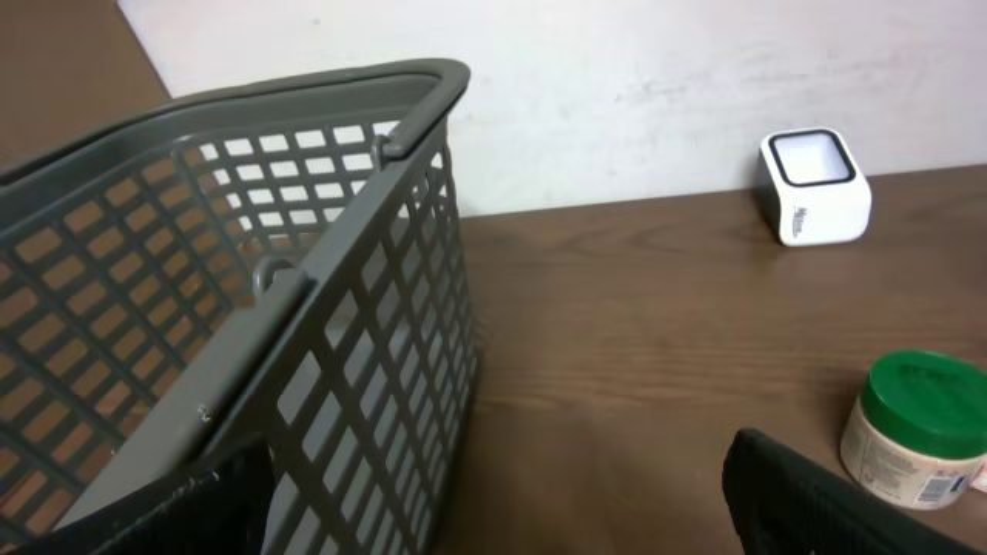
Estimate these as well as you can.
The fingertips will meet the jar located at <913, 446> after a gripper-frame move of 24 centimeters to the right, 14 centimeters down and 15 centimeters forward.
